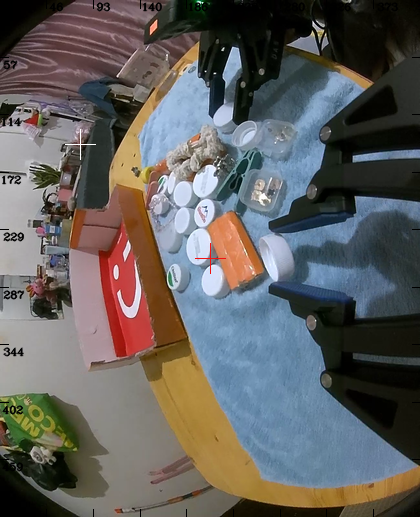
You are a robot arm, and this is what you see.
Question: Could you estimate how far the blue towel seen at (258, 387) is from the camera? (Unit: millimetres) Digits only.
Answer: 164

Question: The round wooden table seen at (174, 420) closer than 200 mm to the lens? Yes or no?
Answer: No

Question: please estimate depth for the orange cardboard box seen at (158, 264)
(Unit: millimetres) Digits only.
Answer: 268

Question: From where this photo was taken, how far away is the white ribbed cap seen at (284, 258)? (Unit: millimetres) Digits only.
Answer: 117

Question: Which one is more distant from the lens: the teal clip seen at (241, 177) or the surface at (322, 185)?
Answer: teal clip seen at (241, 177)

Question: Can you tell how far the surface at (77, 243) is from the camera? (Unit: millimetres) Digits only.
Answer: 368

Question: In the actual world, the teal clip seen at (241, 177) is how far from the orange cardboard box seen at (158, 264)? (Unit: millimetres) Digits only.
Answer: 166

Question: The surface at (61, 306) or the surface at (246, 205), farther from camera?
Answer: surface at (61, 306)

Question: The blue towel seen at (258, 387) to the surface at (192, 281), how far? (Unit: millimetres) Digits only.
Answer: 137

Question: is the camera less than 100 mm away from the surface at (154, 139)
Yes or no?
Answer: No

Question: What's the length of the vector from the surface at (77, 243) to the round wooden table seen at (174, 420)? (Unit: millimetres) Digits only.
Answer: 429

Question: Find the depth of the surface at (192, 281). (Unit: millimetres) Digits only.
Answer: 224

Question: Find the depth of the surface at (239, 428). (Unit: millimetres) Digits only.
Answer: 173

